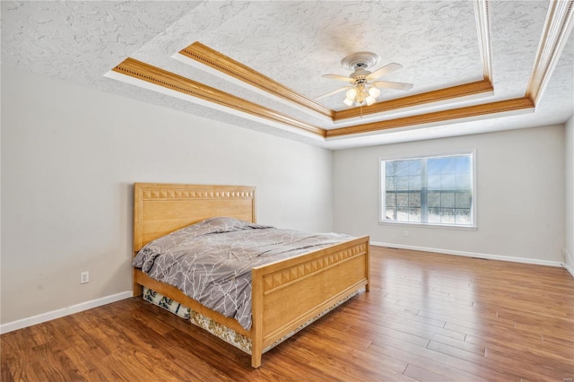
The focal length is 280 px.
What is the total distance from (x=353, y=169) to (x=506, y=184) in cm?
286

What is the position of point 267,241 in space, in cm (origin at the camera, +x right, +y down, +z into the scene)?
(-21, 55, 304)

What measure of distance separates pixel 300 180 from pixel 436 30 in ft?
12.5

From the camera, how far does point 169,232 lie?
3475mm

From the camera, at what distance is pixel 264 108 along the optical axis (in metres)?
4.30

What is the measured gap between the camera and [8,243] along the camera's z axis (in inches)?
94.8

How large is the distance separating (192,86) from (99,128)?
111cm

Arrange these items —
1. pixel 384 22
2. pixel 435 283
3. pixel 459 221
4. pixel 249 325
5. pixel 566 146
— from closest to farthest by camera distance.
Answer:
pixel 249 325, pixel 384 22, pixel 435 283, pixel 566 146, pixel 459 221

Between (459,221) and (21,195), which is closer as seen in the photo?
(21,195)

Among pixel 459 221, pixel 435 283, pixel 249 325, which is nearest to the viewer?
pixel 249 325

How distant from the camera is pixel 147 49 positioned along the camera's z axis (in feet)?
8.12

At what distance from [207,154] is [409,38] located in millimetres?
2872

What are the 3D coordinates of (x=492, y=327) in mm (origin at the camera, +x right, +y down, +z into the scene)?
(1794, 1192, 2441)

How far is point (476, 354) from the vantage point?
2045 millimetres

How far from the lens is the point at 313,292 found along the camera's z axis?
248cm

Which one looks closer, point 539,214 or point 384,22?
point 384,22

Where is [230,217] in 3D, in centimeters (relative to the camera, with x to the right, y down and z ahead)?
(-84, 40, 422)

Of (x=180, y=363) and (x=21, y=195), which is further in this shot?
(x=21, y=195)

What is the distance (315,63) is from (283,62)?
0.34 meters

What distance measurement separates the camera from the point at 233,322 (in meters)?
2.05

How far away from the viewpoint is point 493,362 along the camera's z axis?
195cm

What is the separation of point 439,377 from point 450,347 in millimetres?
450

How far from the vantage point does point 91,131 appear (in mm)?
2930
